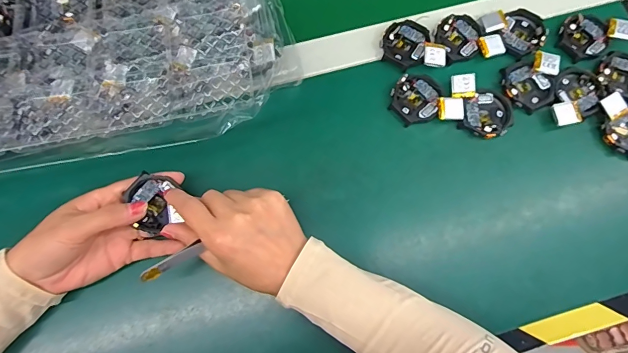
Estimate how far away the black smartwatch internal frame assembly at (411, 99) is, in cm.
38.6
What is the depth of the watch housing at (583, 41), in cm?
40.8
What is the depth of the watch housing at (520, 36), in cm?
40.6
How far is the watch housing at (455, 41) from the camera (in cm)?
40.4
